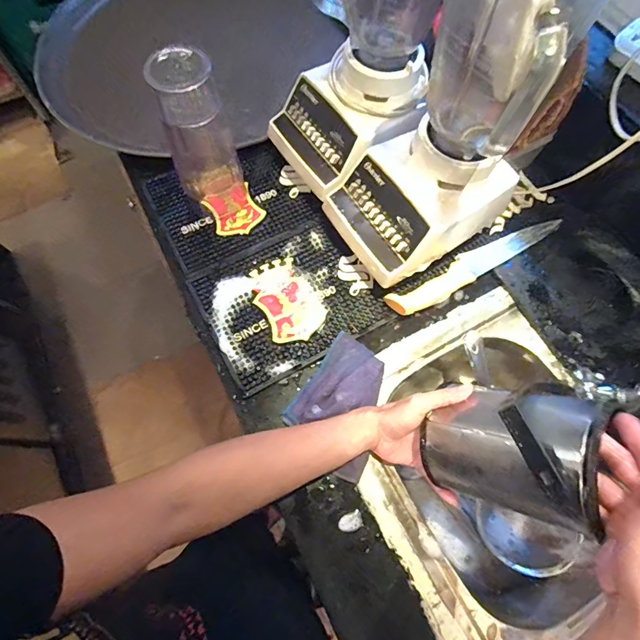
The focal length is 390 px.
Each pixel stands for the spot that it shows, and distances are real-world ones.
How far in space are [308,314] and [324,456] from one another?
196 millimetres

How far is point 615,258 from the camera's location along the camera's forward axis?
59.0 centimetres

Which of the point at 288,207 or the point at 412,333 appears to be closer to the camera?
the point at 412,333

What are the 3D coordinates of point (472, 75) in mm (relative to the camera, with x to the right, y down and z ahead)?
(140, -224, 360)

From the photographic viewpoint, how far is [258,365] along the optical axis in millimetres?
518

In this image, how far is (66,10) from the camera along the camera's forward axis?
0.797 meters

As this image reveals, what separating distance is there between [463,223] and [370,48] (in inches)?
10.05

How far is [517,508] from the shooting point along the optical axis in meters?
0.395

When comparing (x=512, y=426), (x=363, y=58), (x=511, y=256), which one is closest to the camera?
(x=512, y=426)

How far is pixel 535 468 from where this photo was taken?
1.125ft

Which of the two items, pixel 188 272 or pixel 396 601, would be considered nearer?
pixel 396 601

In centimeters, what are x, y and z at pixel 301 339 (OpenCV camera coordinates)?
(-2.5, 2.6, 53.0)

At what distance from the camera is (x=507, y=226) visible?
2.004 ft

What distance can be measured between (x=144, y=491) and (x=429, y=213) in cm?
41.3

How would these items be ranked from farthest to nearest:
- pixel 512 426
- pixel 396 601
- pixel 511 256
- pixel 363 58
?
1. pixel 511 256
2. pixel 363 58
3. pixel 396 601
4. pixel 512 426

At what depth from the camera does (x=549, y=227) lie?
0.611m

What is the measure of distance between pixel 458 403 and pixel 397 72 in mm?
412

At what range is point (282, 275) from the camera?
0.566 metres

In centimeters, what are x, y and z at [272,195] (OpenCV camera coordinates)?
(-7.4, -19.6, 61.7)

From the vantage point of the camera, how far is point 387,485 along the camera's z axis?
47.8cm

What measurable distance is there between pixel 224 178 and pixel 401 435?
1.460 feet

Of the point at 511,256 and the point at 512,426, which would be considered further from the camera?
the point at 511,256

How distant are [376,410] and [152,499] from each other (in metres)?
0.252
